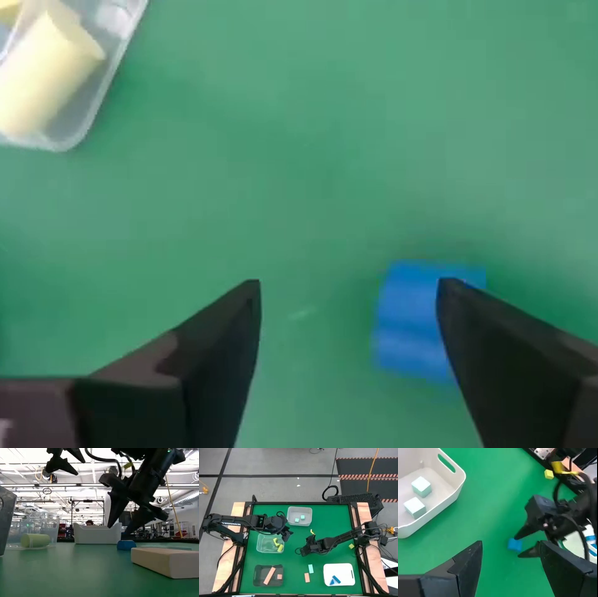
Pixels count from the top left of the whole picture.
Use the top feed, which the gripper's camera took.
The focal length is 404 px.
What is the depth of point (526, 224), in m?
0.13
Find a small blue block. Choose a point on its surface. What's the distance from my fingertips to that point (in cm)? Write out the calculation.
Where the fingertips would meet: at (346, 295), depth ≈ 10.9 cm
Small blue block: at (421, 320), depth ≈ 12.5 cm
Ahead = object depth − fingertip depth = 12.5 − 10.9 = 1.6 cm
Right of the fingertips ≈ 2.5 cm
Down from the fingertips ≈ 1.1 cm
Straight-line distance = √(ahead² + right² + down²) = √(1.6² + 2.5² + 1.1²) = 3.2 cm
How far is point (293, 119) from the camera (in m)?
0.17
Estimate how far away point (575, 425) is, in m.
0.06
